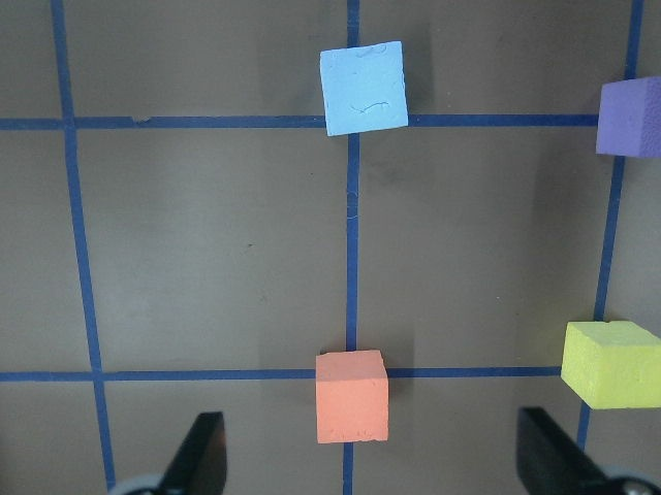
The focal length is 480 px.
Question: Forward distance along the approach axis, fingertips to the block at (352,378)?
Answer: Roughly 23.3 centimeters ahead of the tips.

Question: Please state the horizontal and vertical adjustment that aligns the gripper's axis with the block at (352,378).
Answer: Move the gripper 0.4 centimeters right and 7.8 centimeters down.

